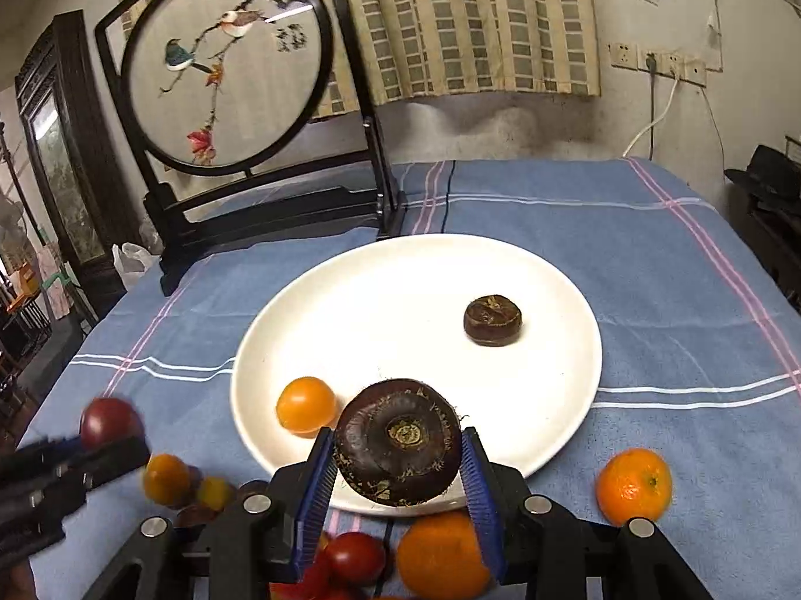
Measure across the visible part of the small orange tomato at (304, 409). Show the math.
True span ~ 3.8 cm
Endpoints: (285, 429), (329, 385)
Apparent span = sqrt((329 - 285)**2 + (429 - 385)**2) = 62 px
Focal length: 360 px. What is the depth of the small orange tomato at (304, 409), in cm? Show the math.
Distance from the camera = focal length * true span / apparent span = 360 * 3.8 / 62 = 22.1 cm
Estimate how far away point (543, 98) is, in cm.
77.7
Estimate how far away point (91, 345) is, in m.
0.388
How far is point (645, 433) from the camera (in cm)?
18.1
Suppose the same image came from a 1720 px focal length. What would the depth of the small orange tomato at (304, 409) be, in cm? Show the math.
Distance from the camera = focal length * true span / apparent span = 1720 * 3.8 / 62 = 105.4 cm
